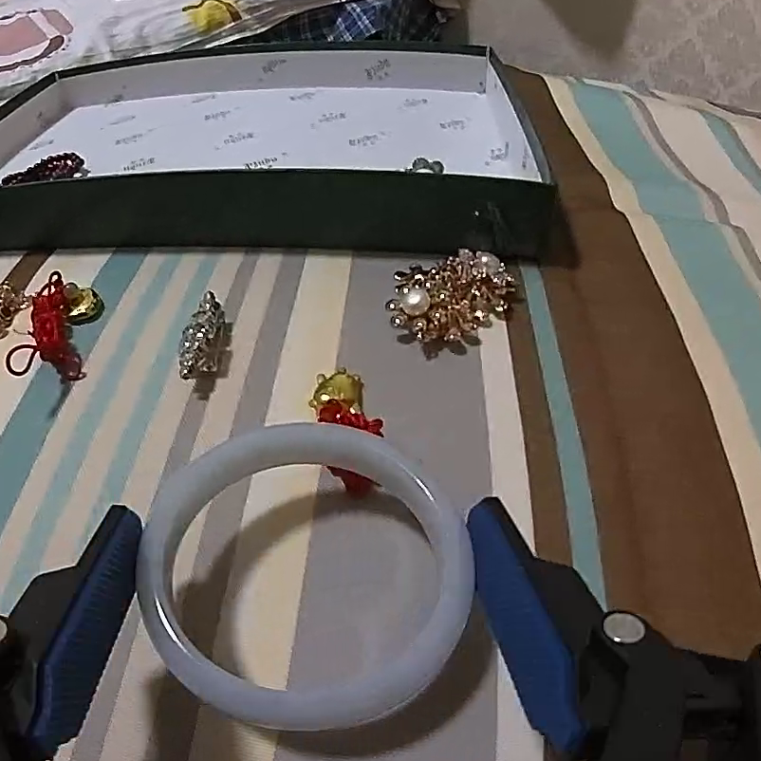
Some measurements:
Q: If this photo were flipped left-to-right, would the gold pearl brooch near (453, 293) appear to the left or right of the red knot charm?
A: left
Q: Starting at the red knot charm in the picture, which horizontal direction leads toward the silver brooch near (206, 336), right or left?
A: right
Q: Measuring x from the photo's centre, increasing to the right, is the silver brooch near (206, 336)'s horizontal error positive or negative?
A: negative
